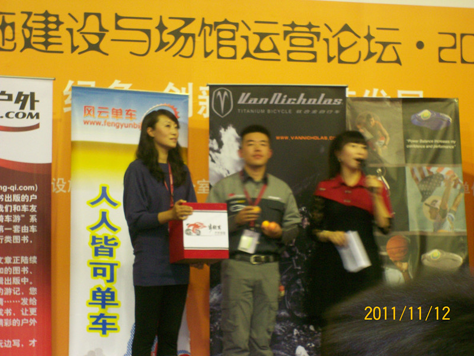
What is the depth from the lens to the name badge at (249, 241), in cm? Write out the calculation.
Edges: (252, 230), (245, 252)
Real size across the line of sight ≈ 12.5 cm
Size in pixels = √((252 - 245)² + (252 - 230)²) = 23 px
Focal length ≈ 1280 px
Depth = focal length · real size / size in pixels = 1280 · 12.5 / 23 = 695.7 cm
